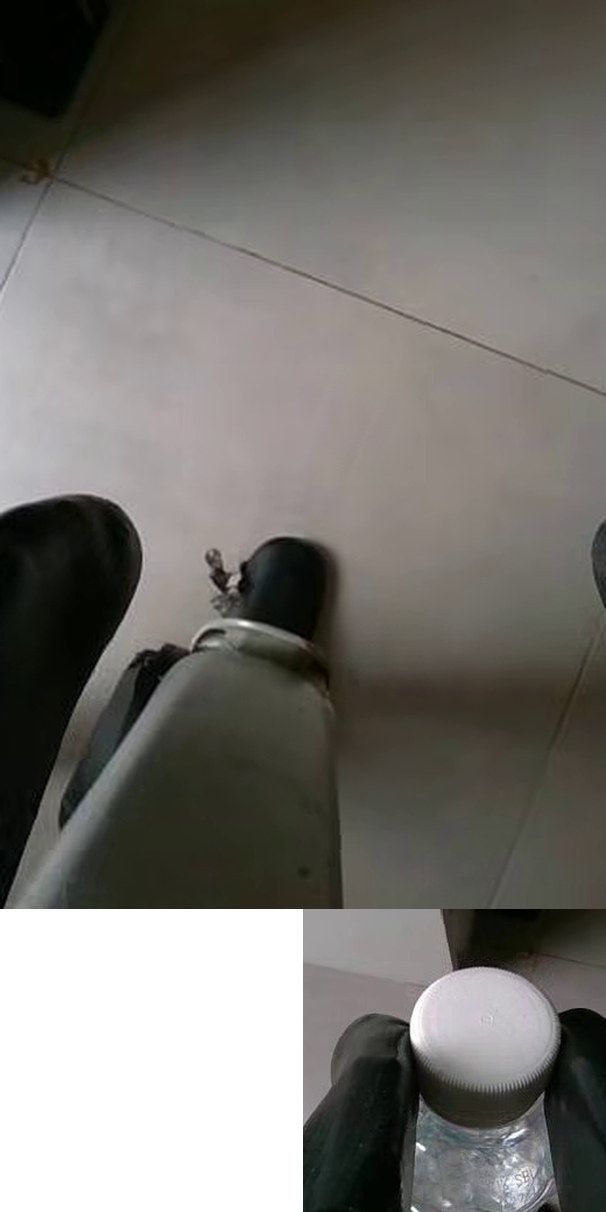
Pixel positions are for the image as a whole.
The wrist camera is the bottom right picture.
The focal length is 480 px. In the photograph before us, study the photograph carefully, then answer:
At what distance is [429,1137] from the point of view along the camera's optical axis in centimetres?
11.0

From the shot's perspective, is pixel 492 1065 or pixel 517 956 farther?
pixel 517 956

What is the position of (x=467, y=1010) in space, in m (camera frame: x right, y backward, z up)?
(0.002, -0.086, 0.009)

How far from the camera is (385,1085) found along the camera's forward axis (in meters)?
0.069

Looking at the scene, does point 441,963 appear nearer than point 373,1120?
No

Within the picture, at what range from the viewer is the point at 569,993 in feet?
2.429

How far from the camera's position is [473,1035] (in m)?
0.084

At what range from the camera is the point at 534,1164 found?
0.390 feet

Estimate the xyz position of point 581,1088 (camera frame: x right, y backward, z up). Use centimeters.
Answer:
(1.9, -7.2, -0.4)

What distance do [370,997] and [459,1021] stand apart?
692mm

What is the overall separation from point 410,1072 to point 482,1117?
0.68 inches

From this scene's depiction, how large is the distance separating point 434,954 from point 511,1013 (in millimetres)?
468

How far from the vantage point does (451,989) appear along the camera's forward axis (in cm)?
8.9

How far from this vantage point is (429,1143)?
0.112 meters

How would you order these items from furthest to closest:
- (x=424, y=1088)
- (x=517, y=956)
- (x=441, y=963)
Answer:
(x=517, y=956)
(x=441, y=963)
(x=424, y=1088)

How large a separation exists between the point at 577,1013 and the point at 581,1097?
0.022 meters

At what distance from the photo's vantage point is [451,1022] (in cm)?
8.5
